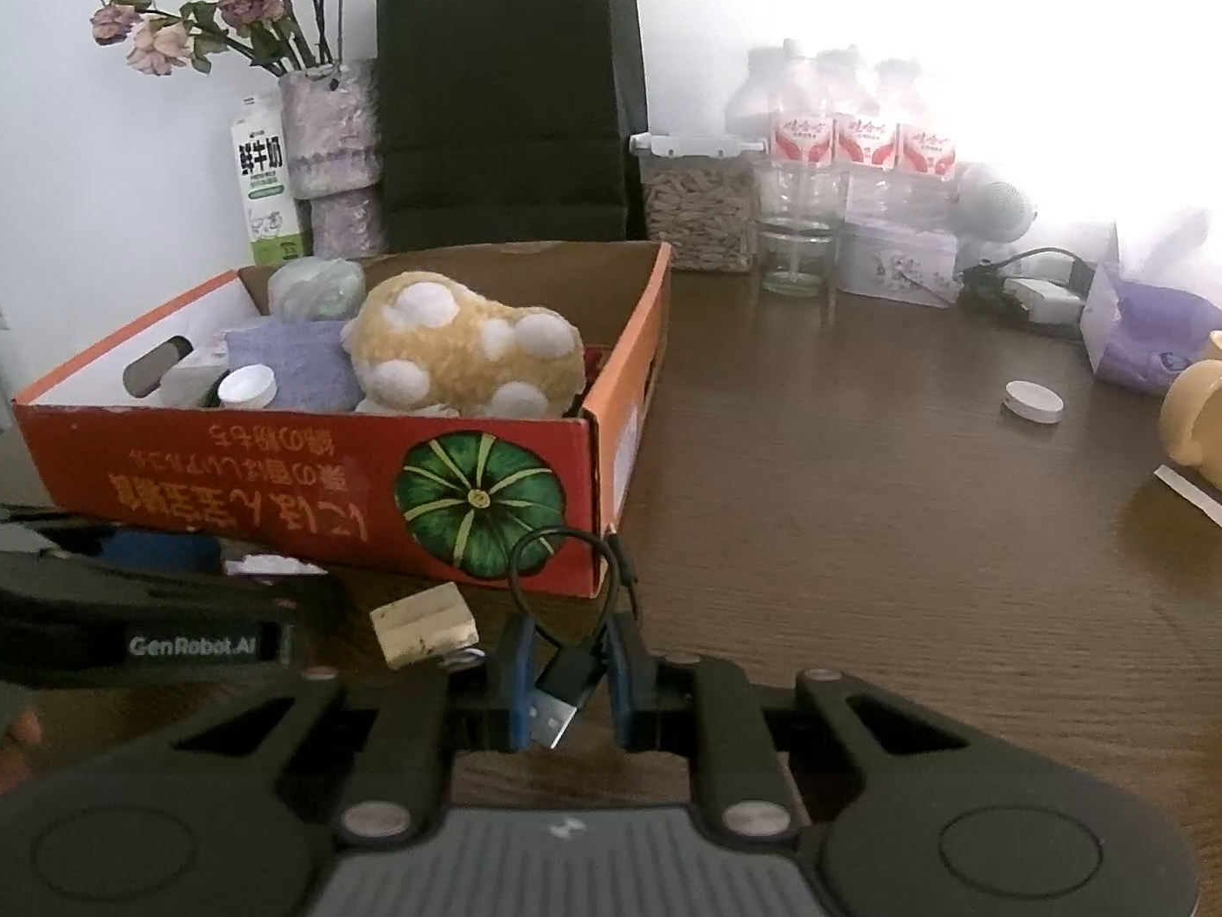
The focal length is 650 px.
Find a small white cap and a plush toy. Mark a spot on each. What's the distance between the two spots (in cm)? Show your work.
Small white cap: at (1029, 399), depth: about 31.3 cm
Plush toy: at (435, 348), depth: about 25.4 cm
Gap in the image plane: about 32.8 cm
Depth gap = 31.3 - 25.4 = 5.9 cm
Total distance = sqrt(gap in the image plane^2 + depth gap^2) = sqrt(32.8^2 + 5.9^2) = 33.3 cm
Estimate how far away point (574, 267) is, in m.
0.386
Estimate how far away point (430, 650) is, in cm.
20.0
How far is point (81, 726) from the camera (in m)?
0.175
